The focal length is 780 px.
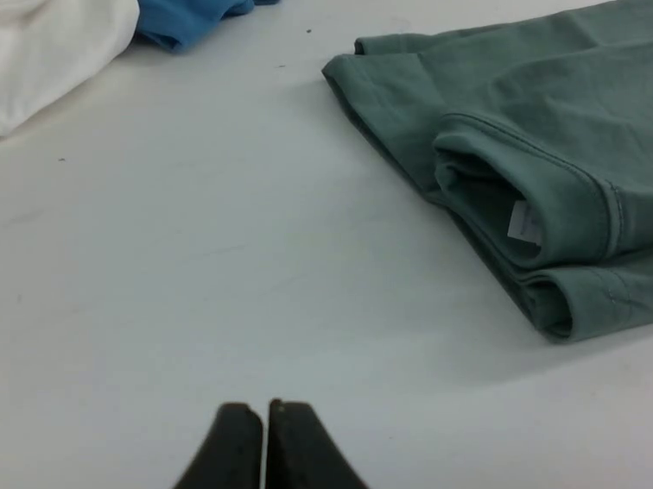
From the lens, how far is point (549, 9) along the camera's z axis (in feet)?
1.652

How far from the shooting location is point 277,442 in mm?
100

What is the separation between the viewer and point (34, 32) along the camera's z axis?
0.439 m

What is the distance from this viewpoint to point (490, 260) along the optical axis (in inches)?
12.77

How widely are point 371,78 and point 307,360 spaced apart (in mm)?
194

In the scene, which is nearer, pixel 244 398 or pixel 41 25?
pixel 244 398

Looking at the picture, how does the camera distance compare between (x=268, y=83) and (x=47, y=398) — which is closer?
(x=47, y=398)

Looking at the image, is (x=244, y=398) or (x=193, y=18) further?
(x=193, y=18)

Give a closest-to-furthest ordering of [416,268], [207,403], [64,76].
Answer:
[207,403]
[416,268]
[64,76]

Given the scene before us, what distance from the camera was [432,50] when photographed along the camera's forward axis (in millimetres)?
450

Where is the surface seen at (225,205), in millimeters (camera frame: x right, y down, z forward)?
(-47, -18, 363)

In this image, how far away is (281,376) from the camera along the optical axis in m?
0.284

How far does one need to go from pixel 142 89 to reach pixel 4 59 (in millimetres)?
78

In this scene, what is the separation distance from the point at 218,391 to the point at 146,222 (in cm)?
10.9

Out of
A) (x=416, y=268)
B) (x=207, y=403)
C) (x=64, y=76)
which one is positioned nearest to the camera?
(x=207, y=403)

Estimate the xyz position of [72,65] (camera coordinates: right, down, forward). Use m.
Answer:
(-0.145, -0.102, 0.436)

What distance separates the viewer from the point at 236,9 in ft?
1.675

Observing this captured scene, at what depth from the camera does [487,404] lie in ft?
0.894

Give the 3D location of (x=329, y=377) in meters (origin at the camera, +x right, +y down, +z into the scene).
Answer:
(0.001, 0.048, 0.283)

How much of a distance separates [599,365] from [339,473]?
216 millimetres

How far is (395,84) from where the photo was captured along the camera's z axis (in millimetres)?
425

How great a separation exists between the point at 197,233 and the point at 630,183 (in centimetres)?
17.6

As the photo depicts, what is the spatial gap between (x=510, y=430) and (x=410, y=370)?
0.040 meters
